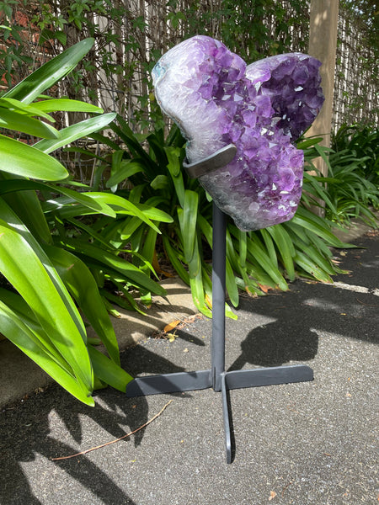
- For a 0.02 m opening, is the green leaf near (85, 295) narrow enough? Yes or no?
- no
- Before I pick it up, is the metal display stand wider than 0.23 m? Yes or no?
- yes
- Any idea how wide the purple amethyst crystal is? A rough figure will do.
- About 0.4 m.
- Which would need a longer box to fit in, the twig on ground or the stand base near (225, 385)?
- The stand base is bigger.
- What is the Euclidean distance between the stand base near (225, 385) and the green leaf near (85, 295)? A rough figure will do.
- Around 0.4 m, point to point.
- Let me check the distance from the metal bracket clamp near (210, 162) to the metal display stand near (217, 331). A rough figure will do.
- It comes to 0.4 m.
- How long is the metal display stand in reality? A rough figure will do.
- I'd put the metal display stand at 0.7 m.
